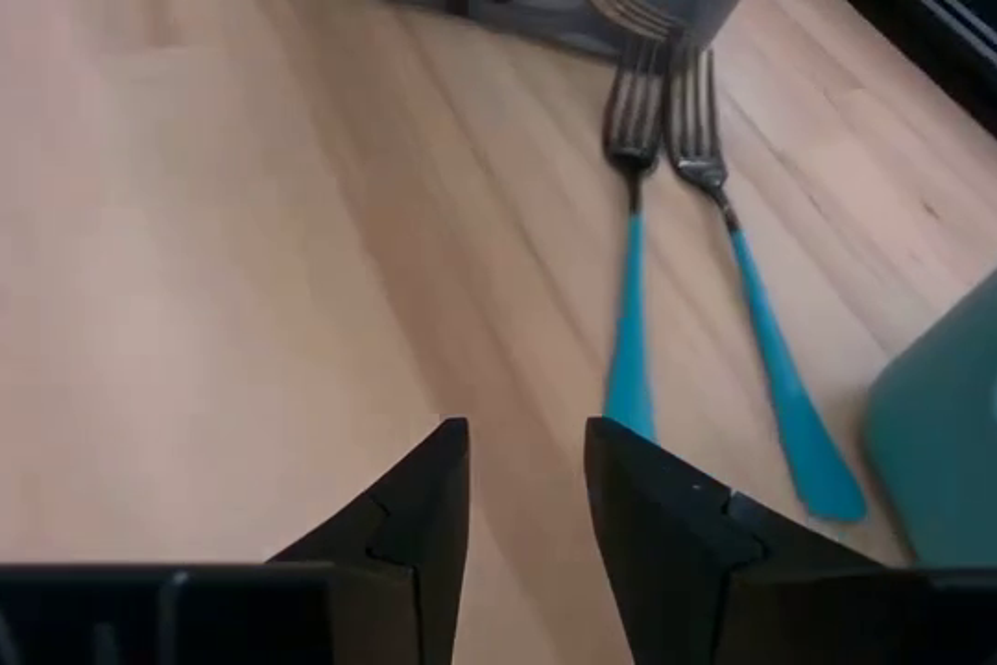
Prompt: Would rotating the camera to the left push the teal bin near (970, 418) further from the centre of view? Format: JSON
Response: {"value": "yes"}

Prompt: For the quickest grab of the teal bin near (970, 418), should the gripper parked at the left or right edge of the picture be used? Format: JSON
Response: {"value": "right"}

